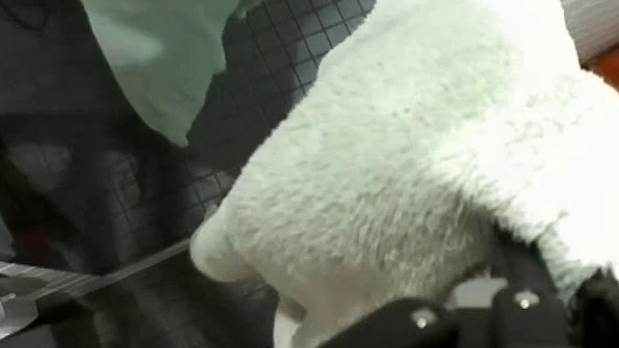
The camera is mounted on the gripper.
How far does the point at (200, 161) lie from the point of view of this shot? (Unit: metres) 1.66 m
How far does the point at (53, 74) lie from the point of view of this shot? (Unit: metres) 1.68 m
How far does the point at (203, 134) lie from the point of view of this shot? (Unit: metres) 1.67 m
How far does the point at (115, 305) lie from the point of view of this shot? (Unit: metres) 1.61 m
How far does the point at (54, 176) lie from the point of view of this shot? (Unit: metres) 1.64 m
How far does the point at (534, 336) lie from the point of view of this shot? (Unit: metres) 0.11 m
